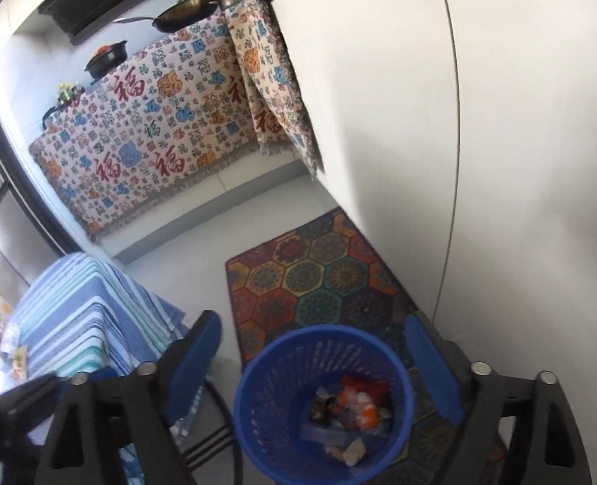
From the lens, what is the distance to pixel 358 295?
676 millimetres

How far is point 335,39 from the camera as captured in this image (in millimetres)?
301

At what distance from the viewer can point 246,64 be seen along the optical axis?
0.676m

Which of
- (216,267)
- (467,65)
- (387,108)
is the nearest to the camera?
(467,65)

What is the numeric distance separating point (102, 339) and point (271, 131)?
32.37 inches

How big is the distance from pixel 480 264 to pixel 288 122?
2.094 ft

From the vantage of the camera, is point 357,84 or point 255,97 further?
point 255,97

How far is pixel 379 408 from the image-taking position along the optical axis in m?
0.409

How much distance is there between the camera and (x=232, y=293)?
810 millimetres

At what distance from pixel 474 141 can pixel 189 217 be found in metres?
1.107

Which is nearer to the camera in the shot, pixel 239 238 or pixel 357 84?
pixel 357 84

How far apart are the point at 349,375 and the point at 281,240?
535 millimetres

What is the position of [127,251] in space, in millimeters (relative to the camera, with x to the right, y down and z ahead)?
(-812, 42, 1055)

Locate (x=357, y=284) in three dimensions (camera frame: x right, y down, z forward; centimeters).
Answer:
(16.0, 11.3, 70.0)

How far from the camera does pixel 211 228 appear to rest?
1.088m

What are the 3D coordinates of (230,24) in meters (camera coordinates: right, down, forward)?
(-0.230, -0.699, 0.609)

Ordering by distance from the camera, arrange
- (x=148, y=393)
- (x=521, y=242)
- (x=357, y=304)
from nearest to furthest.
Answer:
(x=148, y=393) → (x=521, y=242) → (x=357, y=304)

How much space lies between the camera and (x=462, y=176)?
0.708 ft

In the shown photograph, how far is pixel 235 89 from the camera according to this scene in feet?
2.634

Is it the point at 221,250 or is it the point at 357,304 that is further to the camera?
the point at 221,250

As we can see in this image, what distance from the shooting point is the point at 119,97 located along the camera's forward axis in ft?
2.145

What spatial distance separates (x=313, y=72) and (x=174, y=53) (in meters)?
0.562

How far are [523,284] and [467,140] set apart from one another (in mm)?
144
